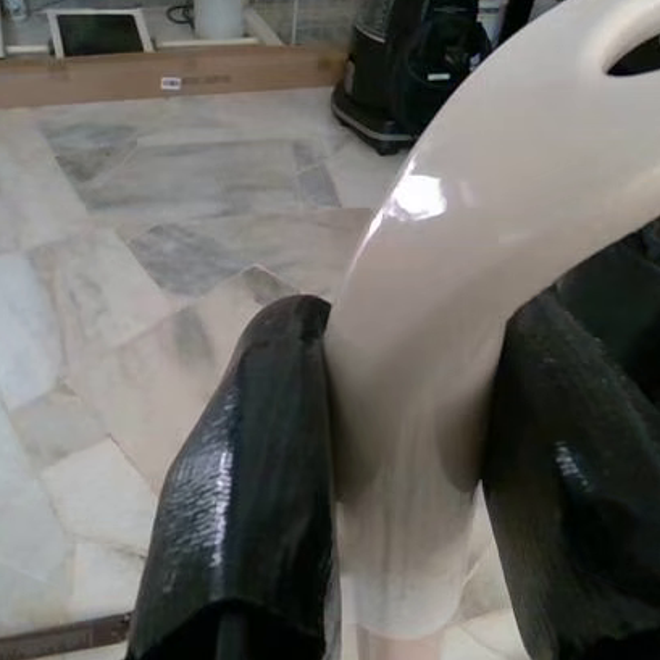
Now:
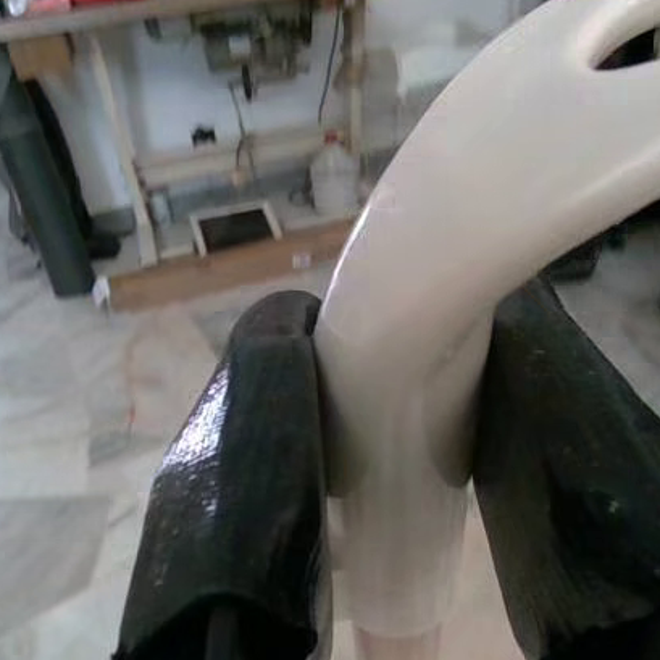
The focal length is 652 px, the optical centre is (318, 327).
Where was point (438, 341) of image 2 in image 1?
moved
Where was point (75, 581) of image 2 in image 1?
out of view
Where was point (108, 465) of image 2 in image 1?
out of view
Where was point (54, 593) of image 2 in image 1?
out of view
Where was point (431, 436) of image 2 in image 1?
on the gripper
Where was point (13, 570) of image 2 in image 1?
out of view
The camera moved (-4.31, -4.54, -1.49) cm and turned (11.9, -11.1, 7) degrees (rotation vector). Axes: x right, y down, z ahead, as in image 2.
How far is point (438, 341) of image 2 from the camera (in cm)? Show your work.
Same point in image 1: it moved, so can't triangulate
Estimated depth ≈ 6.6 cm
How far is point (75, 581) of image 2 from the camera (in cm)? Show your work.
Same point in image 1: out of view, so can't triangulate
Estimated depth ≈ 102.1 cm
